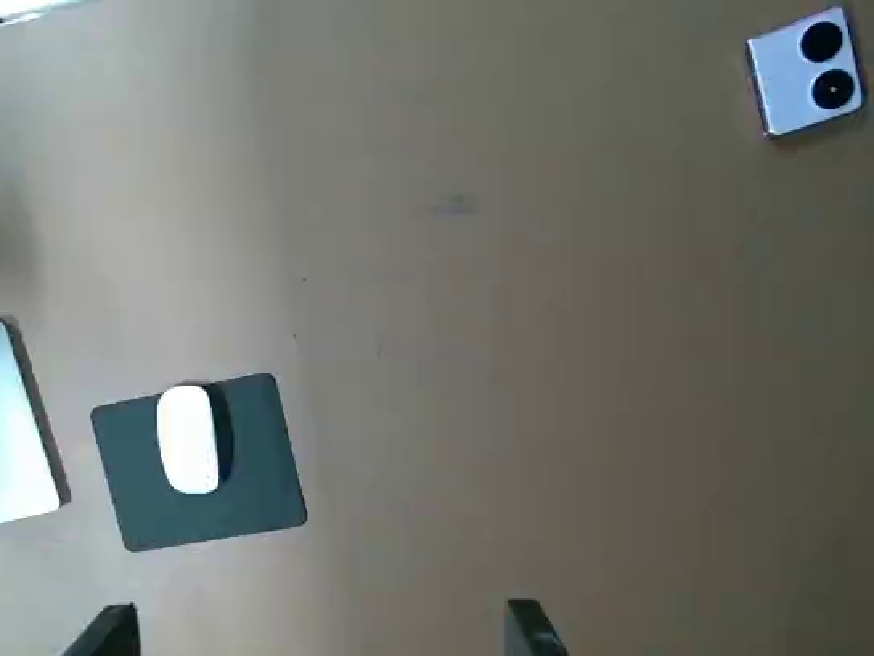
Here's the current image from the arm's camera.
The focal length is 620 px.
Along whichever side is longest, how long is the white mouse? ~11 cm.
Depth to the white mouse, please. ~63 cm.
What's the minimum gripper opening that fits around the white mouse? ~6 cm.
